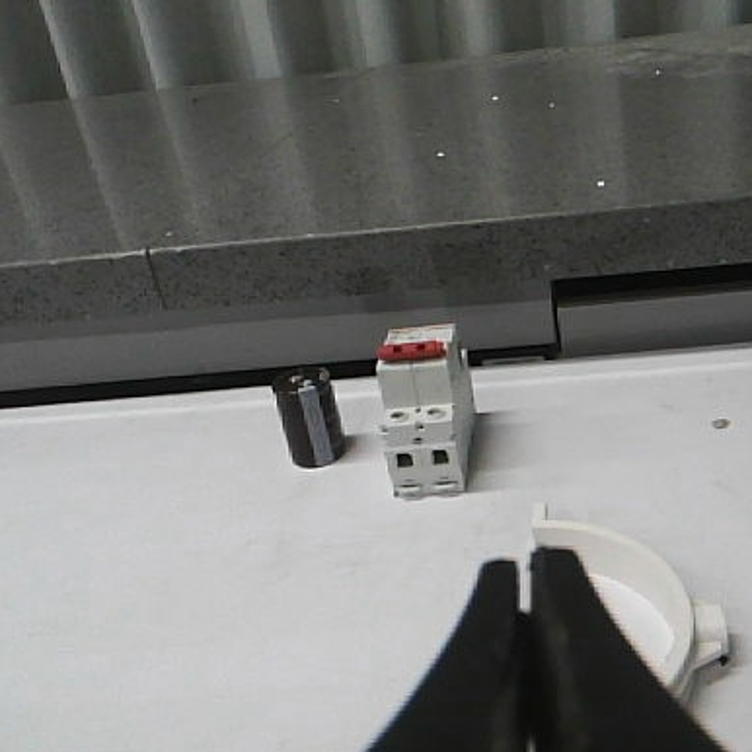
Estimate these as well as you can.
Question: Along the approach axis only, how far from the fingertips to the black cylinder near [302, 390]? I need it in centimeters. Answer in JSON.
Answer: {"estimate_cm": 35.9}

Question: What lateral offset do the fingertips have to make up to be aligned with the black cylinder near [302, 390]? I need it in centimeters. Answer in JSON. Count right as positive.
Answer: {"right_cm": -11.7}

